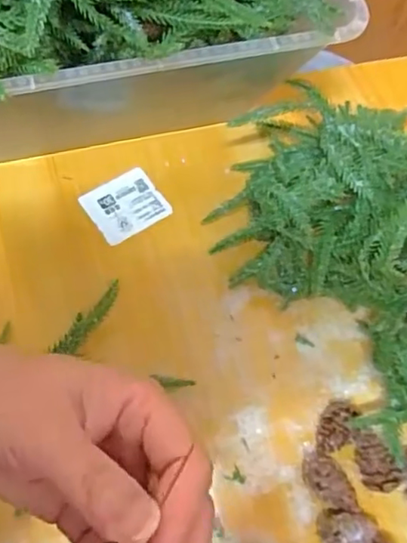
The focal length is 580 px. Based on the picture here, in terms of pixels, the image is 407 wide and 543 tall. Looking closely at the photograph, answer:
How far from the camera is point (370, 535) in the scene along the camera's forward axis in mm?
368

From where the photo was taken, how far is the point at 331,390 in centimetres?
41.4

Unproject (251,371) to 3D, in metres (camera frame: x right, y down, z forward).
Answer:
(0.030, 0.066, 0.408)

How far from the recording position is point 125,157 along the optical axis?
1.515 feet

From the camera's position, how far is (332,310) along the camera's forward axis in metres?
0.439

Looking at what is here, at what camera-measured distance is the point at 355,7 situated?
14.86 inches

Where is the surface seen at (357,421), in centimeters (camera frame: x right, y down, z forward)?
(9.1, 8.8, 37.9)

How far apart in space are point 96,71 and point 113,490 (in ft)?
0.736

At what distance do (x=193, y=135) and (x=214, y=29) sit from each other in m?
0.156

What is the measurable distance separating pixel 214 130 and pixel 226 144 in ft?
0.052

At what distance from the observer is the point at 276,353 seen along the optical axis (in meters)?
0.417

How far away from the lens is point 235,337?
1.365 ft

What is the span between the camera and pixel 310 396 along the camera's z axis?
410 mm

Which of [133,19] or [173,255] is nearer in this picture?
[133,19]

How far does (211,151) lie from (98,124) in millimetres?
98

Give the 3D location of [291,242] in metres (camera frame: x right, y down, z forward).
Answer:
(0.058, -0.022, 0.409)

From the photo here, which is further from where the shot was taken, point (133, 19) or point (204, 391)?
point (204, 391)

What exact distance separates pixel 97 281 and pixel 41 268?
0.137ft

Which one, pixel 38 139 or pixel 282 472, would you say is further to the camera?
pixel 38 139

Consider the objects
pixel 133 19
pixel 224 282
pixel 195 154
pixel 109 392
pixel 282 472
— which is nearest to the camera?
pixel 109 392

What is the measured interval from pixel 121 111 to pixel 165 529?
1.092 feet

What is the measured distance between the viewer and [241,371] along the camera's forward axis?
40.7cm

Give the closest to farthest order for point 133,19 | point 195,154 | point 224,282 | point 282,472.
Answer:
point 133,19 → point 282,472 → point 224,282 → point 195,154
